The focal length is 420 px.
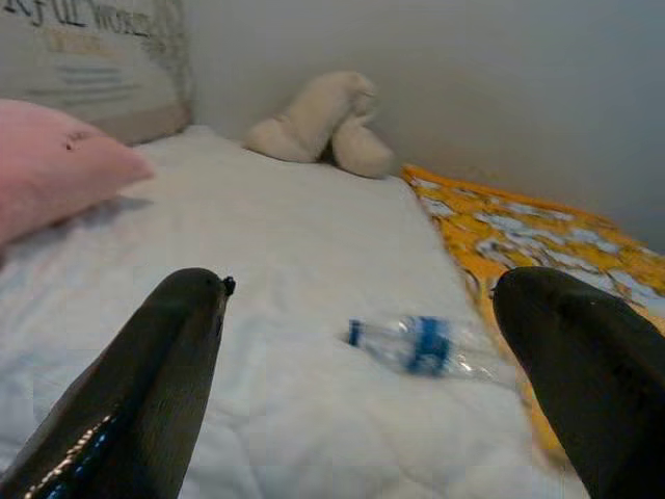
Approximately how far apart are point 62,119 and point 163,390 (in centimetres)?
61.5

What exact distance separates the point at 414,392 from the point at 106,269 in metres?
0.373

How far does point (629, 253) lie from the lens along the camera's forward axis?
1075mm

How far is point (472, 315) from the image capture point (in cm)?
60.3

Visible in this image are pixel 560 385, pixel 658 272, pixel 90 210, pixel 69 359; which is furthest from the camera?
pixel 658 272

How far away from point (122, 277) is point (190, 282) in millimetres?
454

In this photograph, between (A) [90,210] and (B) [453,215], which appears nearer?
(A) [90,210]

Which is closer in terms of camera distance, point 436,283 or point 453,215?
point 436,283

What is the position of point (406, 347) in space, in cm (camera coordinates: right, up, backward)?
(8.2, -11.2, -46.0)

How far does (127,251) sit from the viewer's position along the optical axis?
54.6 centimetres

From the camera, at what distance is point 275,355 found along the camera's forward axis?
0.432m

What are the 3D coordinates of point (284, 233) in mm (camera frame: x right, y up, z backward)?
(-81, 20, -726)

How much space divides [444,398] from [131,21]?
1.082m

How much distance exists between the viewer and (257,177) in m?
0.993

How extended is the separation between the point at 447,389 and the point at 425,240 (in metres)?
0.449

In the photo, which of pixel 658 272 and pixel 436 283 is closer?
pixel 436 283

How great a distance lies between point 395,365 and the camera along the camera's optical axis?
1.510ft

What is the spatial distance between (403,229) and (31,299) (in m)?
0.663

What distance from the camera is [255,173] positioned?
102.7cm

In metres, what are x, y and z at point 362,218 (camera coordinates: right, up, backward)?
(0.065, 0.055, -0.893)

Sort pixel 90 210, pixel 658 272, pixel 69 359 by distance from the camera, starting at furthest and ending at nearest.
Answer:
1. pixel 658 272
2. pixel 90 210
3. pixel 69 359

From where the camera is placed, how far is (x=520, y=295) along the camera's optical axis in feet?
0.300

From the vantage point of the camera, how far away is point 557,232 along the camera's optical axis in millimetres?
1116
